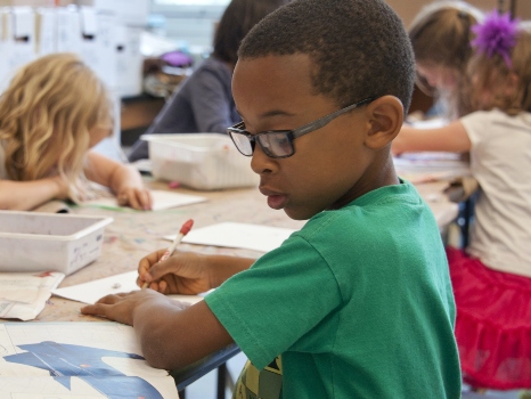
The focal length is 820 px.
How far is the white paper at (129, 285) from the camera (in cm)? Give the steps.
Opposite edges: (53, 294), (207, 292)
Real size ~ 21.2 cm
Size in the image = sqrt((207 - 53)**2 + (294 - 292)**2) = 154 px
Depth = focal length * real size / size in the image = 820 * 21.2 / 154 = 112.9 cm
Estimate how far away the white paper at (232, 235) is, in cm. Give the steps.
Opposite edges: (183, 240), (294, 230)
Real size ~ 20.2 cm
Size in the image = sqrt((294 - 183)**2 + (240 - 230)**2) = 111 px
Depth = focal length * real size / size in the image = 820 * 20.2 / 111 = 149.2 cm
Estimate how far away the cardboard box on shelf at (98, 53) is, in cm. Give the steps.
Opposite edges: (108, 11), (109, 90)
Real size ~ 37.5 cm
Size in the image = sqrt((109 - 108)**2 + (90 - 11)**2) = 79 px
Depth = focal length * real size / size in the image = 820 * 37.5 / 79 = 389.2 cm
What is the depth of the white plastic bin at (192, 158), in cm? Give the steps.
Opposite edges: (150, 162), (250, 160)
Real size ~ 24.7 cm
Size in the image = sqrt((250 - 150)**2 + (162 - 160)**2) = 100 px
Depth = focal length * real size / size in the image = 820 * 24.7 / 100 = 202.5 cm
